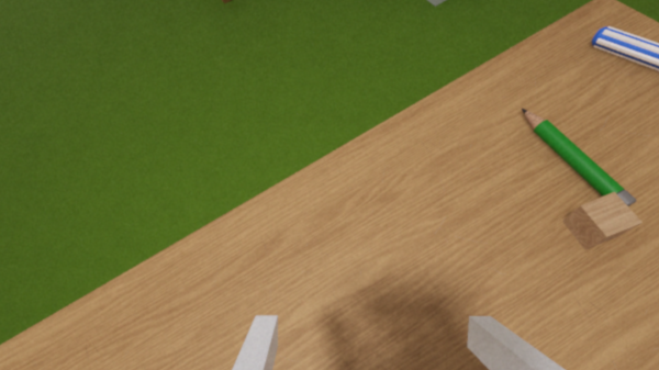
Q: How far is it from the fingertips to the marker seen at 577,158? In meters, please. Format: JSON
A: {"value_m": 0.264}
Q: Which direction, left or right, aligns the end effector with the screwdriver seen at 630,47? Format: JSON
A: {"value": "right"}
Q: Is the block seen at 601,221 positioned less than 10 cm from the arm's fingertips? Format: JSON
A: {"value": false}
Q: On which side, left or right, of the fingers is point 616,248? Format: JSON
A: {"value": "right"}
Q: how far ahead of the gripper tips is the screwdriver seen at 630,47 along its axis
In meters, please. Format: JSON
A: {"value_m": 0.205}
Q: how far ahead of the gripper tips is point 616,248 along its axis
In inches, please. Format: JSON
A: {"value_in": 5.1}
